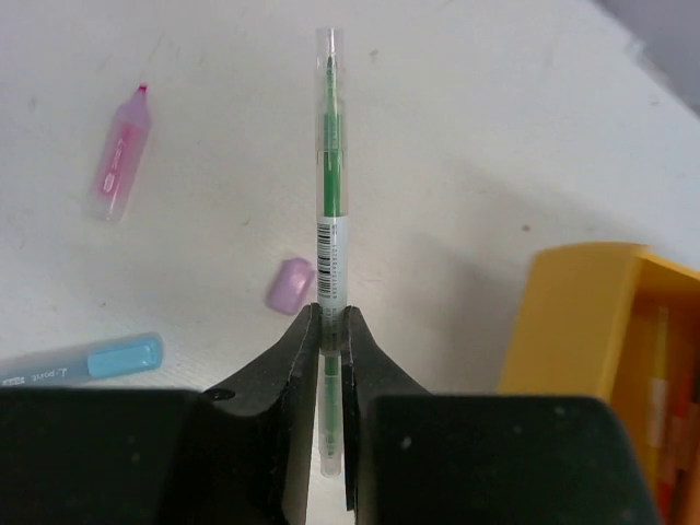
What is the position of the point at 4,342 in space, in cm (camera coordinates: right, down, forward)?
(-23.8, 5.1, 29.2)

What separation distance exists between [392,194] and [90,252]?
0.774ft

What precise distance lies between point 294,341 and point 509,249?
32.9 centimetres

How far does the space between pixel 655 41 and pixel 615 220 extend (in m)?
0.20

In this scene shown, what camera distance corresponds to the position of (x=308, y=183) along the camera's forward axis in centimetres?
34.7

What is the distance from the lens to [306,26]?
34.7 centimetres

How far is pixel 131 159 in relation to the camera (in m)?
0.30

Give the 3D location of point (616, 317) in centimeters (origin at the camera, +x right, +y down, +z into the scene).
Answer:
(13.3, 2.4, 21.2)

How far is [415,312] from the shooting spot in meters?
0.37

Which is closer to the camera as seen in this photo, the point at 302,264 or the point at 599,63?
the point at 302,264

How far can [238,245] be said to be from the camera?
0.33 meters

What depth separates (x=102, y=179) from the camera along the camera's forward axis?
297 millimetres

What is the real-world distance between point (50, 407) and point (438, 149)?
376 millimetres

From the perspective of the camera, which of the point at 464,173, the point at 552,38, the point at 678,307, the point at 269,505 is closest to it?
the point at 269,505

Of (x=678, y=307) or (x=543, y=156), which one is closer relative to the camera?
(x=678, y=307)

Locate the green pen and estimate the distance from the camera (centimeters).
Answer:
(329,164), 13.3 centimeters

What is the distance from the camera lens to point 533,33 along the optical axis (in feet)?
1.32

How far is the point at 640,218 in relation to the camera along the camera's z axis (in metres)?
0.43
